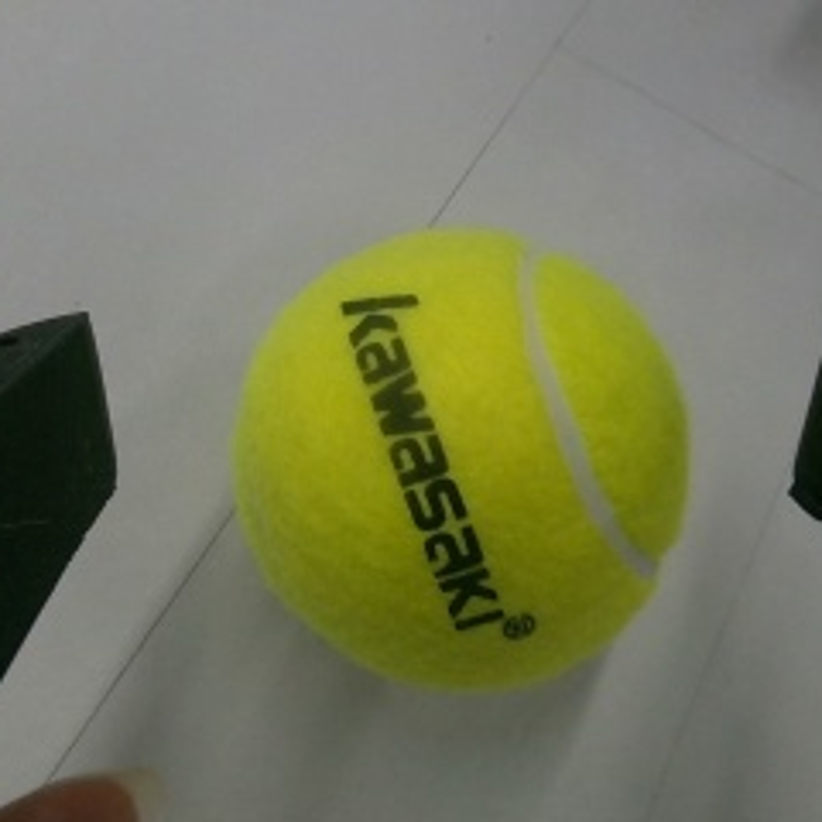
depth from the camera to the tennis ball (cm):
8.1
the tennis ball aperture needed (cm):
5.8
